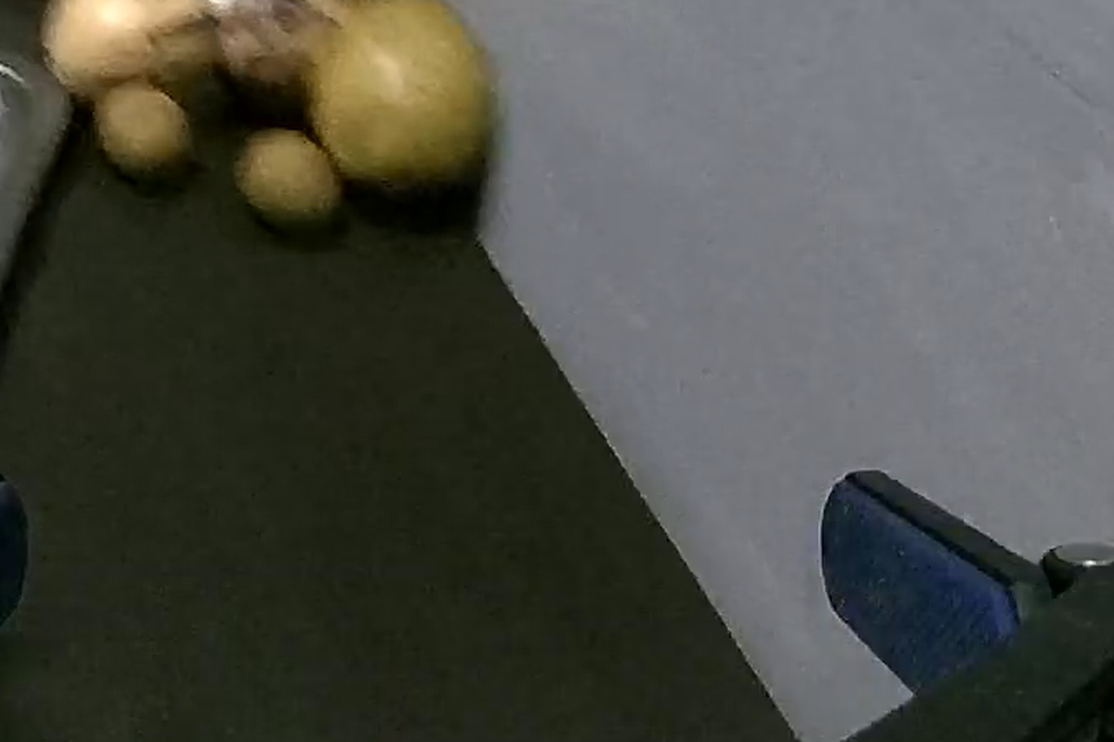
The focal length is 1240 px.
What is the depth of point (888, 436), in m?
0.228
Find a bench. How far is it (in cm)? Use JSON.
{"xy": [276, 370], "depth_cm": 30.2}
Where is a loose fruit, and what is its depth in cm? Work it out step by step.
Position in the image: (403, 88)
Opposite edges: (313, 82), (495, 97)
Size in the image = √((495 − 313)² + (97 − 82)²) = 183 px
Actual size ≈ 5.4 cm
Depth = focal length × actual size / size in the image = 1240 × 5.4 / 183 = 36.6 cm
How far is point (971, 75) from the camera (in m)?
0.212
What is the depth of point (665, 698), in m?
0.240
